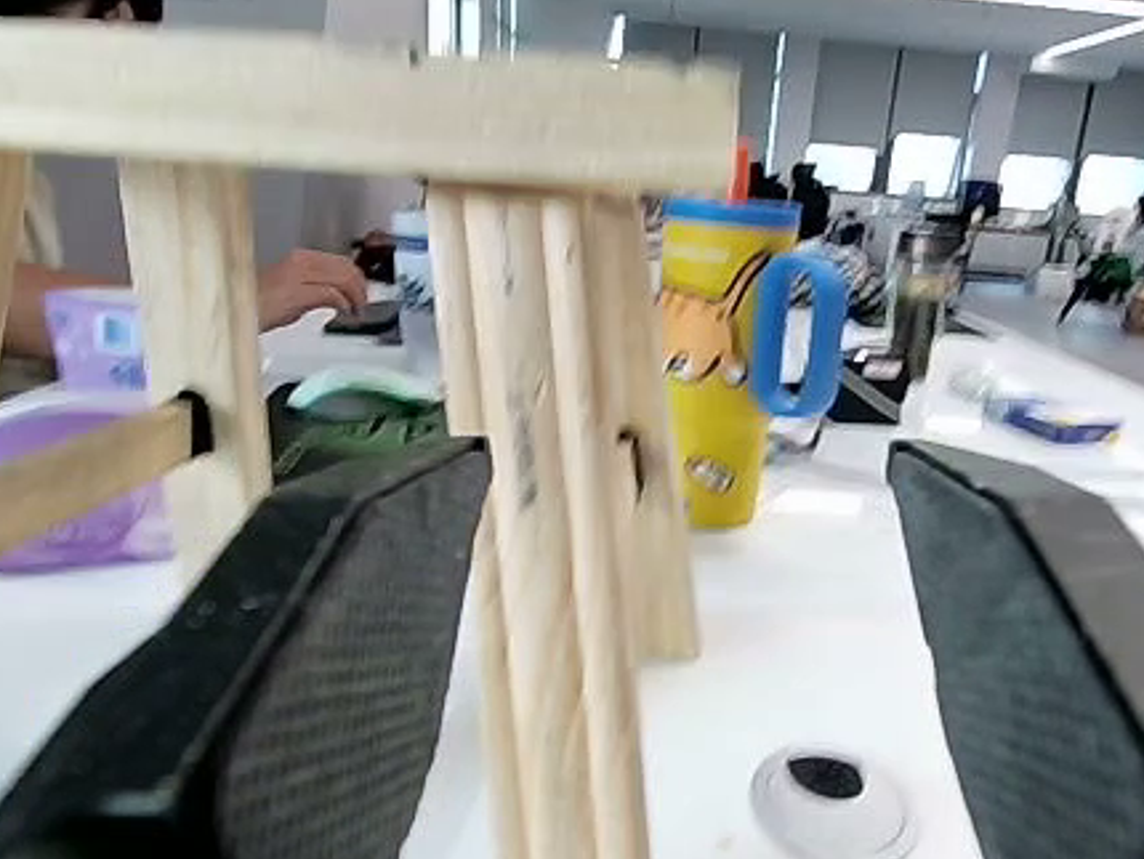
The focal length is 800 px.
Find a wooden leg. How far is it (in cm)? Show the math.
Position in the image: (216, 360)
Opposite edges: (150, 373), (258, 358)
Span in the image = √((258 - 150)² + (373 - 358)²) = 109 px
Physical span ≈ 3.5 cm
Distance = focal length × physical span / span in the image = 800 × 3.5 / 109 = 25.7 cm
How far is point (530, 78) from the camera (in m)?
0.148
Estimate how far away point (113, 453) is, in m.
0.232
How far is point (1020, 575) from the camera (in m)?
0.066
